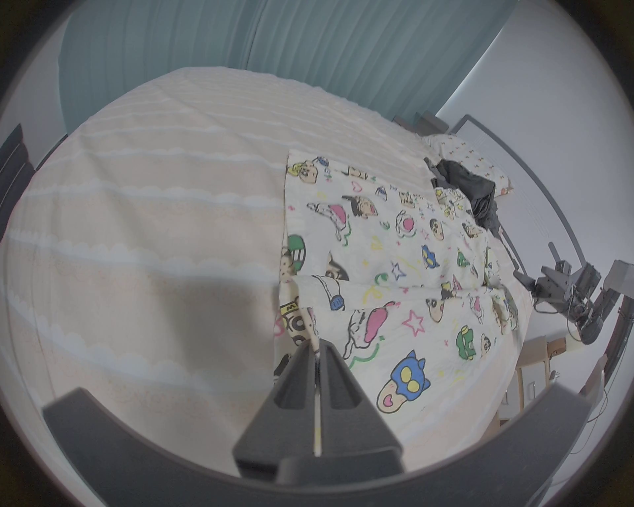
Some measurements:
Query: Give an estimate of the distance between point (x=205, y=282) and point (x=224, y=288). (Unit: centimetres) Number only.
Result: 1.5
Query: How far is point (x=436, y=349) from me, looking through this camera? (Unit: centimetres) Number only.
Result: 13.1
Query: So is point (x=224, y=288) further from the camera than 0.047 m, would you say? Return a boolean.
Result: True
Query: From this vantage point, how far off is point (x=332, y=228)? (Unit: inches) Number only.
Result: 7.0
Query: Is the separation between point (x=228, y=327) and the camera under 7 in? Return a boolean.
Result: True
